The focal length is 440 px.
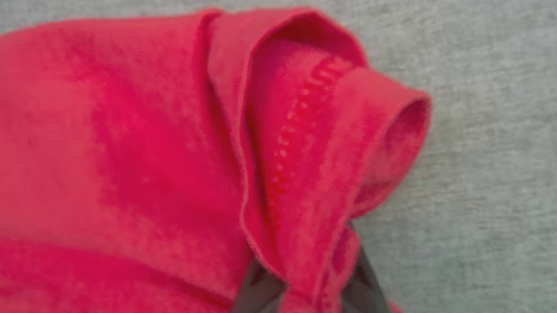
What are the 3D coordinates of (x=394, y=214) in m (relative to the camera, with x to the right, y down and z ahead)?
(0.026, 0.013, 0.098)

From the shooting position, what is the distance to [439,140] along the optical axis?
97 millimetres

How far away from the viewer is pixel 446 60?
0.098 m

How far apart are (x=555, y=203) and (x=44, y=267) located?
4.70 inches

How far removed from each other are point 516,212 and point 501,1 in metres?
0.047

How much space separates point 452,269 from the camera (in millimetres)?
95

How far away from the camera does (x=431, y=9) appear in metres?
0.100

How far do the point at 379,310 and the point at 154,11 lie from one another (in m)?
0.091

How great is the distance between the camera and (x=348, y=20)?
0.340ft

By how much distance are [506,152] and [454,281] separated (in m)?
0.030

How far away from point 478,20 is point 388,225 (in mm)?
50

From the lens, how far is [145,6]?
0.116m

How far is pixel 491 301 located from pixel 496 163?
30 mm

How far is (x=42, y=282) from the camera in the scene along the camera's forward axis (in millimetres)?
108

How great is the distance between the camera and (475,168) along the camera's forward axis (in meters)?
0.095

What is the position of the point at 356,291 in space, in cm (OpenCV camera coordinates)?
(1.4, 2.3, 7.5)

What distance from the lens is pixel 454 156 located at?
0.314ft

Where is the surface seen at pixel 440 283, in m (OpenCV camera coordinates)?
(0.036, 0.028, 0.095)
